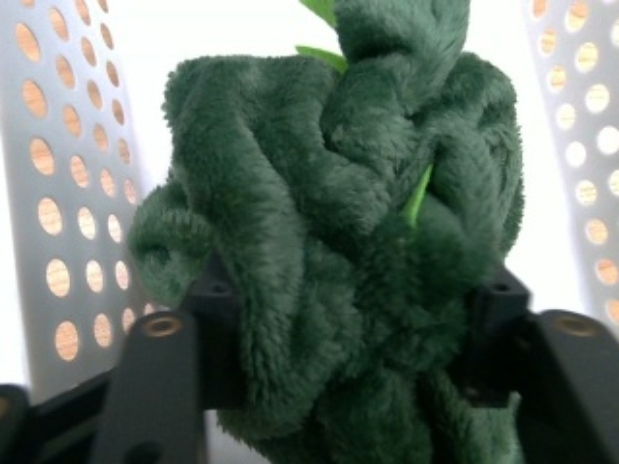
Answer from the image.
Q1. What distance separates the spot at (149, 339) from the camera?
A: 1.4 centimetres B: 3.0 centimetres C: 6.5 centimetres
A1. C

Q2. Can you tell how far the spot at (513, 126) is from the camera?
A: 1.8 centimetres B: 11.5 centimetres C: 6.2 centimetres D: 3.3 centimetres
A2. B

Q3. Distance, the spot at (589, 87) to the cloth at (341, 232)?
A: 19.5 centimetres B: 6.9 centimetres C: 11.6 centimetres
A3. C

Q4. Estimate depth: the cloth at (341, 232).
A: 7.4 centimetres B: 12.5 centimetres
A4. A

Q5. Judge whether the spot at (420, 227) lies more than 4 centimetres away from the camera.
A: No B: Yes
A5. B

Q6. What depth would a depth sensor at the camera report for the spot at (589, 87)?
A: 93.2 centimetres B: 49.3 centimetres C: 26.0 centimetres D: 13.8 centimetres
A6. D

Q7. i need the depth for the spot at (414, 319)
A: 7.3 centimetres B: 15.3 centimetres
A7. A

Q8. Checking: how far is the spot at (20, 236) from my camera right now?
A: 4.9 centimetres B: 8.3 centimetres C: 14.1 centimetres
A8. B

